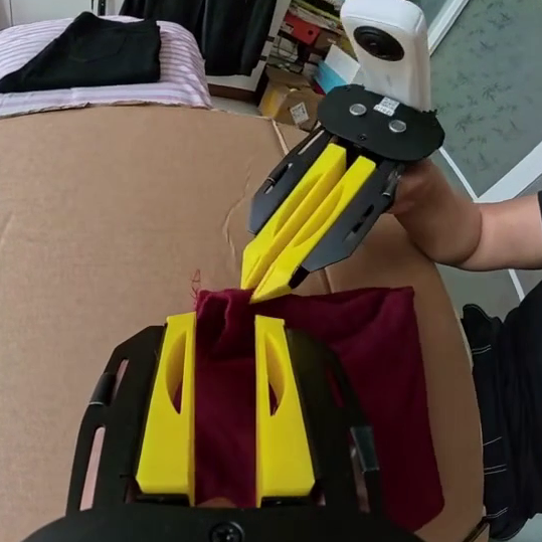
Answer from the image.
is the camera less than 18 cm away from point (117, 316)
Nope
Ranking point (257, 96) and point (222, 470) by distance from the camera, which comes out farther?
Point (257, 96)
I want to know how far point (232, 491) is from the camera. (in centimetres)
Approx. 19 cm
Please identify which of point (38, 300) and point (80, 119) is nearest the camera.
Point (38, 300)
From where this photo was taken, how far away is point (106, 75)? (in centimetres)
Approx. 51 cm
